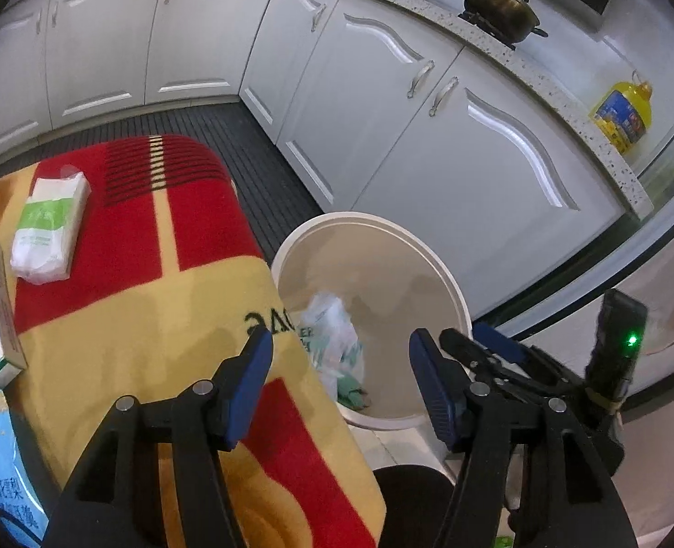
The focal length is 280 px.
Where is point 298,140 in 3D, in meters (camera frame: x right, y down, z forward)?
(-0.135, -0.462, 0.891)

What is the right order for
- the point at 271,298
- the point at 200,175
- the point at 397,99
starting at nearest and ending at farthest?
the point at 271,298, the point at 200,175, the point at 397,99

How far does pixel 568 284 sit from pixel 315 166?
787mm

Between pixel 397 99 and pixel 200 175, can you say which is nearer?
pixel 200 175

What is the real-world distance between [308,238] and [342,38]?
67.5cm

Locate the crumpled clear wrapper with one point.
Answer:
(331,329)

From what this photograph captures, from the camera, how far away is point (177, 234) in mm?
171

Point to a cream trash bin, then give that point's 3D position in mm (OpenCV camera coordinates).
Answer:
(436, 261), at (141, -18, 384)

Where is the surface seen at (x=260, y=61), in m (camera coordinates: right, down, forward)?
(-0.322, -0.884, 0.899)

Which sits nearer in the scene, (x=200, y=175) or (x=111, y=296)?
(x=111, y=296)

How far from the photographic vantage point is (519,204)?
44.6cm

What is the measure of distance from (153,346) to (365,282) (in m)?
0.36

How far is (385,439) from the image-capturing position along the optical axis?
638 millimetres

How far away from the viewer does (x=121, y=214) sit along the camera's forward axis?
0.16 m

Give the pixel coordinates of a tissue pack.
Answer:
(48, 229)

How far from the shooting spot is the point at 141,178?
17.8cm

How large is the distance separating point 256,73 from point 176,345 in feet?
4.06

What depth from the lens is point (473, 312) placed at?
1.989 feet

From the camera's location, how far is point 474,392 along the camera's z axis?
0.07 meters

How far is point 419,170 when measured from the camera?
1.952 feet
